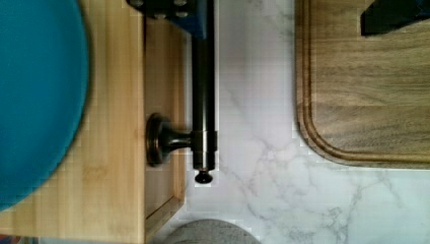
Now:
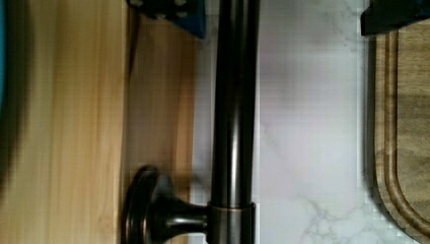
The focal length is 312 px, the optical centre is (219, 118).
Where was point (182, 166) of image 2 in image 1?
[177, 119]
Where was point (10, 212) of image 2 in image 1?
[88, 132]
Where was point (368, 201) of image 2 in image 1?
[297, 137]
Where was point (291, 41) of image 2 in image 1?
[245, 35]
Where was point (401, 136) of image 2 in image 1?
[313, 94]
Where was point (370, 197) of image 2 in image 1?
[299, 135]
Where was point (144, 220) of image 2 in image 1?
[156, 139]
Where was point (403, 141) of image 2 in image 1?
[315, 97]
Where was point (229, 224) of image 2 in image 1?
[202, 138]
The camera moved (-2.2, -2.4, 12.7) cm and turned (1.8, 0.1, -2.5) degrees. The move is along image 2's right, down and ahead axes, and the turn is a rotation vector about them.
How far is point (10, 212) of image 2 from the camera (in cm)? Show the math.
Same point in image 1: (88, 132)
Lens distortion: small
Corrected for the turn = (88, 132) rotated by (-1.8, -0.1, 2.5) degrees = (86, 136)
Disparity in x = 86 - 10 = 76 px
Pixels from centre = 86 - 219 = -133 px
Depth = (focal length * move right - pixels from centre * move ahead) / disparity = (312 * (-2.2) - (-133) * 12.7) / 76 = (-686.4 - (-1689.1)) / 76 = 1002.7 / 76 = 13.2 cm
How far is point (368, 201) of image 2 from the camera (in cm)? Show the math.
Same point in image 1: (297, 137)
Lens distortion: small
Corrected for the turn = (297, 137) rotated by (-1.8, -0.1, 2.5) degrees = (296, 150)
Disparity in x = 296 - 368 = -72 px
Pixels from centre = 296 - 219 = 77 px
Depth = (focal length * move right - pixels from centre * move ahead) / disparity = (312 * (-2.2) - 77 * 12.7) / (-72) = (-686.4 - 977.9) / (-72) = -1664.3 / (-72) = 23.1 cm
